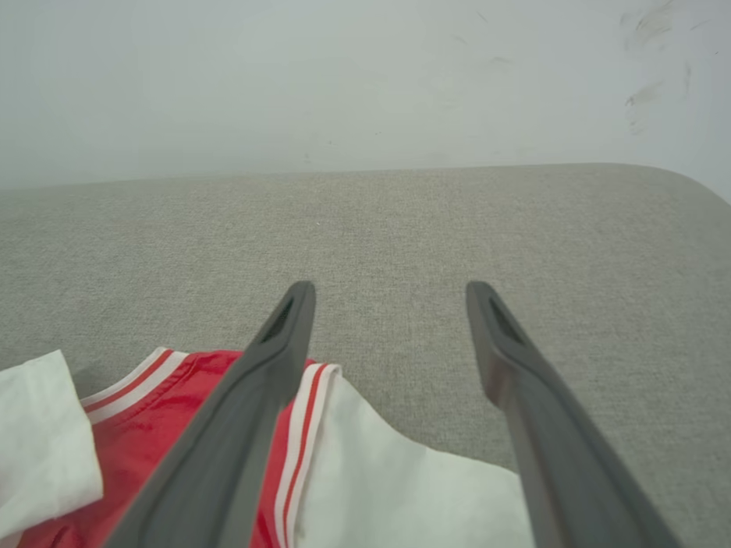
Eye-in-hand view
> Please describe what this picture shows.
Two grey gripper fingers reach over red and white clothing with striped trim, lying on a grey surface in front of a pale wall.
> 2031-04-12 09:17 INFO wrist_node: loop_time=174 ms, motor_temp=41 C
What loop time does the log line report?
174 ms
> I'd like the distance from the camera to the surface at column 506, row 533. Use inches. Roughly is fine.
6 in
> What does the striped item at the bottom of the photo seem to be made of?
Soft fabric
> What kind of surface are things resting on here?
They are on a plain grey surface that looks like woven fabric.
